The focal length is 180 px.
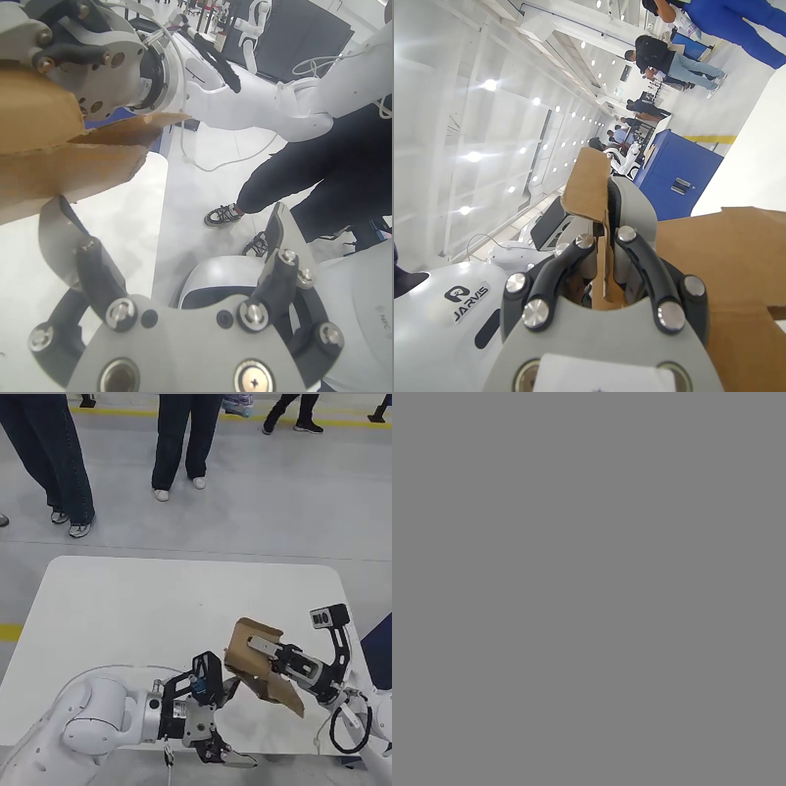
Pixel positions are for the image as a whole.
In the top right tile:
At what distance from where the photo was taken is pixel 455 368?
0.770 ft

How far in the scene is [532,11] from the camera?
9.976 feet

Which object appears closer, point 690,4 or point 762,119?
point 762,119

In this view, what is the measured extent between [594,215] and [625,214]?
18 mm

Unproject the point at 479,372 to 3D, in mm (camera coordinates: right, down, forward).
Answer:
(-159, 251, 252)

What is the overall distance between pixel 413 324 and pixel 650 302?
363 millimetres

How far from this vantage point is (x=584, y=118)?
6.451 meters

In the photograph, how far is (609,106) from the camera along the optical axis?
6.359m

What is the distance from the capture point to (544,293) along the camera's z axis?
6.6cm

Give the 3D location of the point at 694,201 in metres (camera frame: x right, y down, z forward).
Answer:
(0.756, 0.038, 1.275)

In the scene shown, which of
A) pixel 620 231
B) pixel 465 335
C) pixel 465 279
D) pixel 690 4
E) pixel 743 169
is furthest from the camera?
pixel 690 4

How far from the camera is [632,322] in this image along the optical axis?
0.057 m

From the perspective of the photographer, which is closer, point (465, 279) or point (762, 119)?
point (465, 279)

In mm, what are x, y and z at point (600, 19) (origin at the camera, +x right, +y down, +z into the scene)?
(188, -3116, 3007)

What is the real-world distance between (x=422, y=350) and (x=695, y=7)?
6.642 ft

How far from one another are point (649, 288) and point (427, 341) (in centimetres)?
33.8

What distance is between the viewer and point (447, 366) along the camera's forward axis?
0.231 meters

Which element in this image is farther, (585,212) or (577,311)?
(585,212)

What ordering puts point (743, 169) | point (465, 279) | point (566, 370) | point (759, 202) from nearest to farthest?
point (566, 370) → point (465, 279) → point (759, 202) → point (743, 169)

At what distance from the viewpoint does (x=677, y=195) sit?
50.67 inches

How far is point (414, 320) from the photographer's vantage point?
0.255 metres

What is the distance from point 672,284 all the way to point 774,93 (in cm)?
78.1

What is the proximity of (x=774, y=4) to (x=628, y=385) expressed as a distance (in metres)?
4.259
